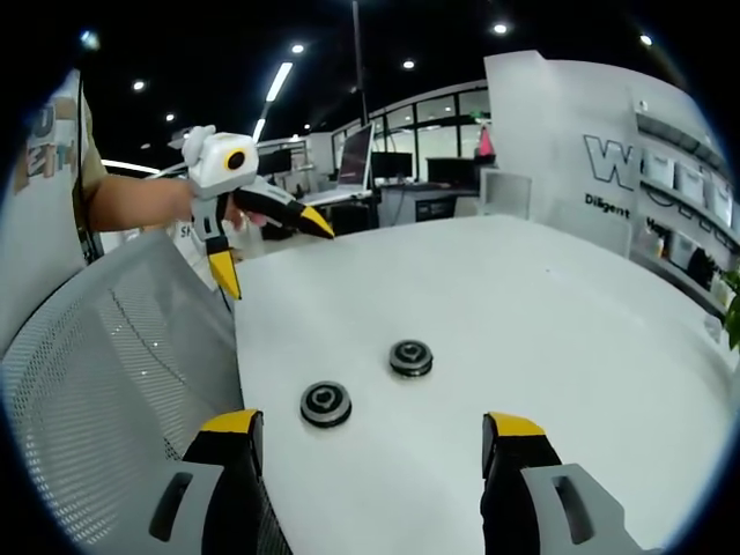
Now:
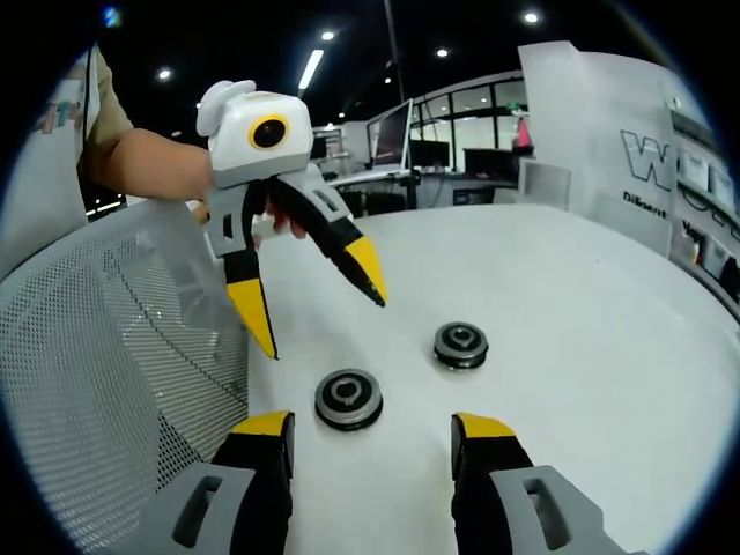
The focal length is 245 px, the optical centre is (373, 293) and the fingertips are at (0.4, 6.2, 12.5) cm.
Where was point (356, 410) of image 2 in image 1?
[331, 411]
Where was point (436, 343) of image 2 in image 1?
[390, 358]
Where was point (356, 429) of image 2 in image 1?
[333, 426]
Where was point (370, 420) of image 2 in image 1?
[343, 418]
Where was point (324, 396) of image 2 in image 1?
[307, 401]
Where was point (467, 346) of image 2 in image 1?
[415, 359]
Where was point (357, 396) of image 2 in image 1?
[332, 401]
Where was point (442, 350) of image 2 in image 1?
[395, 363]
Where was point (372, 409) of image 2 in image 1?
[344, 410]
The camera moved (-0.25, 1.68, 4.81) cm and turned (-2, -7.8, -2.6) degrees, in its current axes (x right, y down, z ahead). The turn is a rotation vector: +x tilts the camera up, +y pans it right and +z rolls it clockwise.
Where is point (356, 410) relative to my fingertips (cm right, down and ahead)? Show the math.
Match in image 1: (331, 411)
Lens distortion: too large to triangulate
Estimated depth ≈ 13.2 cm
Right of the camera ≈ -1.0 cm
Down from the camera ≈ 6.8 cm
From the fingertips = (right, down, depth) - fingertips = (-1.0, 6.8, 13.2) - (0.4, 6.2, 12.5) = (-1.4, 0.6, 0.7) cm
Between the fingers? maybe
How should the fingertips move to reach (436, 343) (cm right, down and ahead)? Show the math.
Match in image 1: (390, 358)
Lens distortion: too large to triangulate
Estimated depth ≈ 17.7 cm
Right of the camera ≈ 4.8 cm
Down from the camera ≈ 3.8 cm
From the fingertips = (right, down, depth) - fingertips = (4.8, 3.8, 17.7) - (0.4, 6.2, 12.5) = (4.4, -2.4, 5.2) cm
Between the fingers? no
